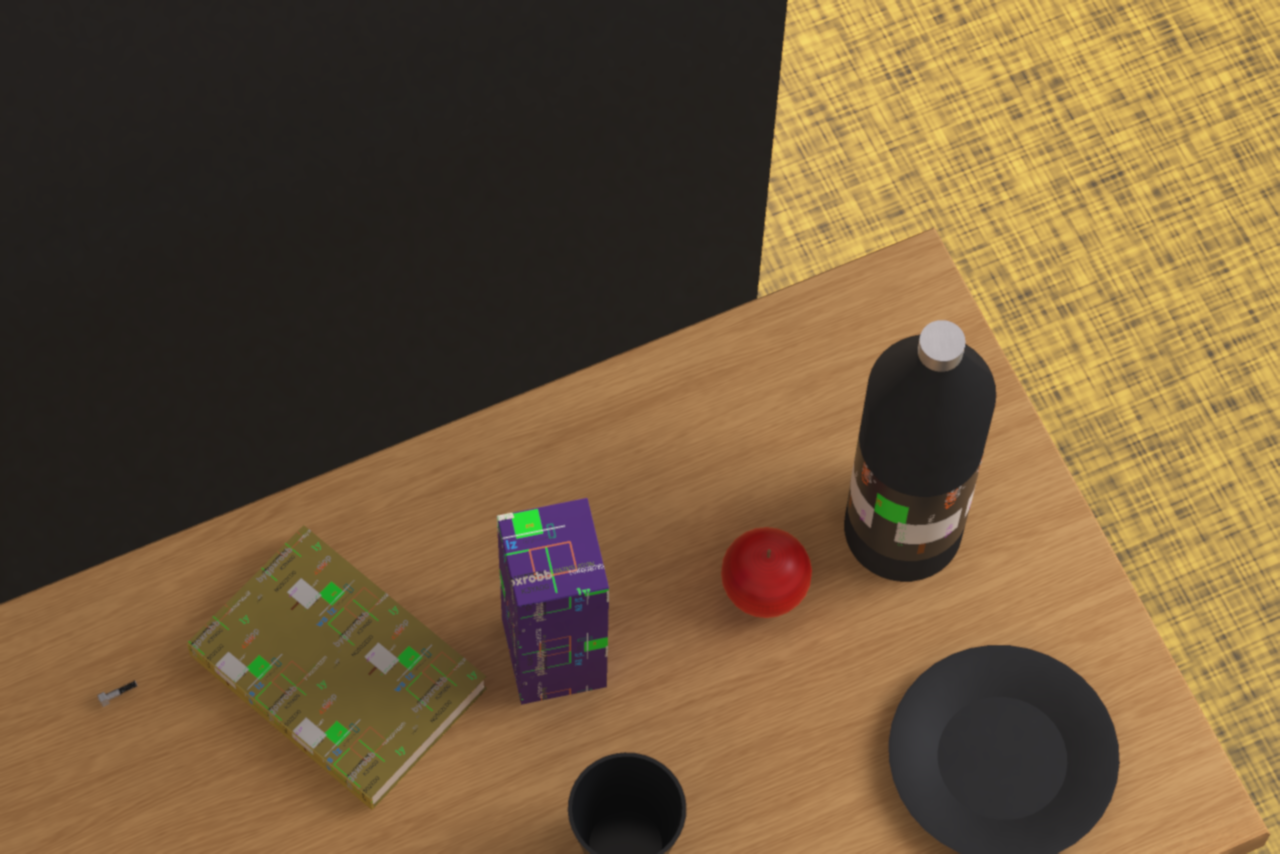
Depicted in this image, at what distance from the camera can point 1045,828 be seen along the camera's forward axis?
254.1cm

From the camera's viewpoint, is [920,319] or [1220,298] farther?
[1220,298]

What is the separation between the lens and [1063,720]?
257.9 cm

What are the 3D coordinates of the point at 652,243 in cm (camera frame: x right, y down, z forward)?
(1.1, -16.4, 321.7)

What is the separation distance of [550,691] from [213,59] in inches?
20.65

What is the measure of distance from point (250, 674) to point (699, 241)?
0.841 meters

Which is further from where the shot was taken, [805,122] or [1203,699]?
[805,122]

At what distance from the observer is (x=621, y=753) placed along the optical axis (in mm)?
2483

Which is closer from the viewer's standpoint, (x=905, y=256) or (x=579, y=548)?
(x=579, y=548)

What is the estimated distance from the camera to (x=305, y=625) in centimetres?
258.1

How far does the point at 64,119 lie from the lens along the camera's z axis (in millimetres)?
2611

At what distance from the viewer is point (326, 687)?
2.561 metres

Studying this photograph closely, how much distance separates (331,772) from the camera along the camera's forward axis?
255.2 cm

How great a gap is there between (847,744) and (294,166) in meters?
0.649

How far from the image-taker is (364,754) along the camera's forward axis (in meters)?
2.540

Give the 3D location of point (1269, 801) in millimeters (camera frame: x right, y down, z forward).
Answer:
(575, 342, 3279)

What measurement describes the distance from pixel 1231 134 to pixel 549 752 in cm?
130.6

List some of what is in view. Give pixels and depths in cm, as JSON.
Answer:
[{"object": "box", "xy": [554, 600], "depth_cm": 241.7}, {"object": "bolt", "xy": [115, 693], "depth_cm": 257.5}]
